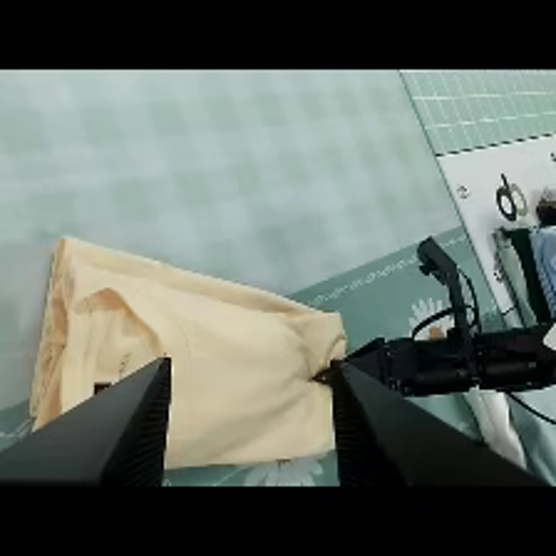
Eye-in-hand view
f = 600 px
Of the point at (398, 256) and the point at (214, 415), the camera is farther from the point at (398, 256).
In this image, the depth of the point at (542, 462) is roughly 0.764 m.
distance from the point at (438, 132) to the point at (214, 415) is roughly 0.668 m
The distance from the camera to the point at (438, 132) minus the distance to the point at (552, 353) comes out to 0.438 m.
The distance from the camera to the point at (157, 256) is 0.558 m.
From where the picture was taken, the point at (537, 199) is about 1.127 m away.
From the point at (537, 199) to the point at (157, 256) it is 0.853 m.
